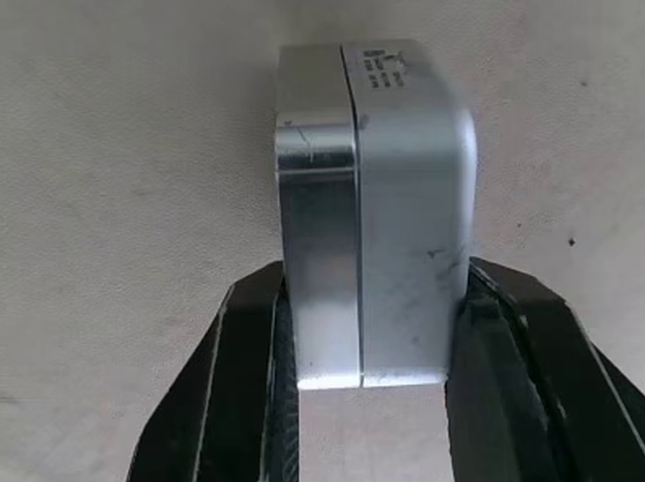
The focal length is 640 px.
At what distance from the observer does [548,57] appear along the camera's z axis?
11.5cm

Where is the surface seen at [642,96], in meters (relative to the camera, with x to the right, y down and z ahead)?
(0.062, -0.028, 0.126)

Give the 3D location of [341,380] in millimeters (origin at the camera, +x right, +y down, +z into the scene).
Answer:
(3, 19, 90)

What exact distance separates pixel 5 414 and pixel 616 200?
0.128 meters

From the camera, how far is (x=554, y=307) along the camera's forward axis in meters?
0.077

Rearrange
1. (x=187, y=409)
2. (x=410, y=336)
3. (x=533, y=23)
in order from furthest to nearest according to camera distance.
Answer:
(x=533, y=23) > (x=410, y=336) > (x=187, y=409)

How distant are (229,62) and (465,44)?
40 mm

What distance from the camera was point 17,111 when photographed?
3.67 inches

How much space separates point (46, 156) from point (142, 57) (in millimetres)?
21

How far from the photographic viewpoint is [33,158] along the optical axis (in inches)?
3.82

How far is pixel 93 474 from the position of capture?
12.8 centimetres

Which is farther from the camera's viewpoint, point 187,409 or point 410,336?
point 410,336

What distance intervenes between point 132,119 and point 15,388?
0.179 feet

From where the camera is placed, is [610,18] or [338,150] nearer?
[338,150]

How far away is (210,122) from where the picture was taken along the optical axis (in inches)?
4.01

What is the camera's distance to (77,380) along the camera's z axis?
4.60 inches

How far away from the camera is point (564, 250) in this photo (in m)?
0.137

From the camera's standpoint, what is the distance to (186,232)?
0.109m

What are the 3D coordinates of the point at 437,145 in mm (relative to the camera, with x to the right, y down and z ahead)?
(13, -11, 75)

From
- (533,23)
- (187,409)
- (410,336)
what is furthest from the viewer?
(533,23)

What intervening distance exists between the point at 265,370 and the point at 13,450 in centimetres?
7.8
